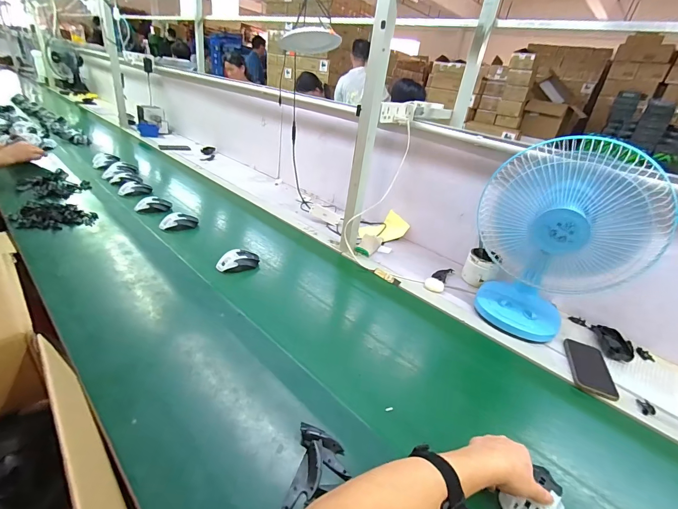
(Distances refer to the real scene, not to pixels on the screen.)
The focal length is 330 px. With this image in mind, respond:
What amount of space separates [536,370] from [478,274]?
1.026 feet

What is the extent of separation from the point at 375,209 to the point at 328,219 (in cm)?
19.0

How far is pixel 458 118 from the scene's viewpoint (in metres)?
1.240

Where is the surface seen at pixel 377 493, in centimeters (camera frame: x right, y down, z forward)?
(3.3, 20.9, 28.9)

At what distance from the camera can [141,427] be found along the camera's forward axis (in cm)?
50.0

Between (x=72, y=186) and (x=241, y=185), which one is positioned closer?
(x=72, y=186)

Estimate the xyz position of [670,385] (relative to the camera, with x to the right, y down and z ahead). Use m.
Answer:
(0.715, 0.281, 0.711)

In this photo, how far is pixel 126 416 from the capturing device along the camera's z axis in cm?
51.3

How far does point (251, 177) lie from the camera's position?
5.191 feet

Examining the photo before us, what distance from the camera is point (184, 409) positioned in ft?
1.764

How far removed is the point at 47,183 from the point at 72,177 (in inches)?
4.09

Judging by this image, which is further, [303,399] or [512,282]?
[512,282]

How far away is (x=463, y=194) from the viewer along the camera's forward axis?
1.058 meters

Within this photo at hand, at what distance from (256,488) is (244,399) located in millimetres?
143

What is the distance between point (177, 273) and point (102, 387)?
363mm

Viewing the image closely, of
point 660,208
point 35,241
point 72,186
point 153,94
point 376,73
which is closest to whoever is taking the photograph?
point 660,208

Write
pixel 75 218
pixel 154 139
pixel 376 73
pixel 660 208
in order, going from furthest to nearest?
pixel 154 139 > pixel 75 218 > pixel 376 73 > pixel 660 208

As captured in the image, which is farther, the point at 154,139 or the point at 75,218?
the point at 154,139

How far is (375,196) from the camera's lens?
119.9 cm

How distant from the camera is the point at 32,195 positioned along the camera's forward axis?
3.717ft

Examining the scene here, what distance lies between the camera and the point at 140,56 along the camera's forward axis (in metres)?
2.133

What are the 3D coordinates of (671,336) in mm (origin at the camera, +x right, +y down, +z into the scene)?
(850, 208, 843)

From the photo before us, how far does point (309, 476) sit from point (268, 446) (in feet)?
0.244
